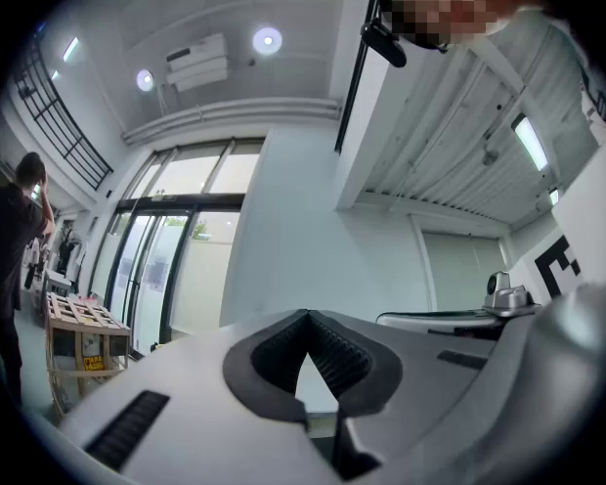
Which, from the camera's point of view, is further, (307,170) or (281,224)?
(307,170)

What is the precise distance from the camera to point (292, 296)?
135.6 cm

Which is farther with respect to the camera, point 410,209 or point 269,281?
point 410,209

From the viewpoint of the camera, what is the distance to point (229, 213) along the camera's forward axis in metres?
2.053

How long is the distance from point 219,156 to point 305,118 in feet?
6.376

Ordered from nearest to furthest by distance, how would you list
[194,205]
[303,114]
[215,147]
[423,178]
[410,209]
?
1. [423,178]
2. [410,209]
3. [194,205]
4. [303,114]
5. [215,147]

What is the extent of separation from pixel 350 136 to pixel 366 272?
1403 millimetres

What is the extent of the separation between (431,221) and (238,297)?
9.288 ft

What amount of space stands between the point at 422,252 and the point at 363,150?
4.905ft

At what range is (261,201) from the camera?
1.752 m

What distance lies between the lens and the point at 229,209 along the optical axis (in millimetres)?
2043

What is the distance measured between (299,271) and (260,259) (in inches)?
16.37

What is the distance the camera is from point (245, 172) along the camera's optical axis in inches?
95.27

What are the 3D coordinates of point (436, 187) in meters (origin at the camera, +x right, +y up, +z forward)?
(1.807, 0.738, 1.507)

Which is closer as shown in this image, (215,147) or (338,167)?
(338,167)

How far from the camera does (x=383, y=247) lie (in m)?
1.611

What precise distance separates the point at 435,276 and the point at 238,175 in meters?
3.606

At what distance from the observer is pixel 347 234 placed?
1.646m

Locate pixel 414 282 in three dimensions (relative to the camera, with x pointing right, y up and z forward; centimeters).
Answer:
(132.0, -47.9, 147.0)

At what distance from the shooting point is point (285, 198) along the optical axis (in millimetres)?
1787

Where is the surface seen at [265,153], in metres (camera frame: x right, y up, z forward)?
(-0.622, 1.463, 2.149)

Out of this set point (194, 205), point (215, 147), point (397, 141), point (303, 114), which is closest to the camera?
point (397, 141)

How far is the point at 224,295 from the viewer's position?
129.0 centimetres
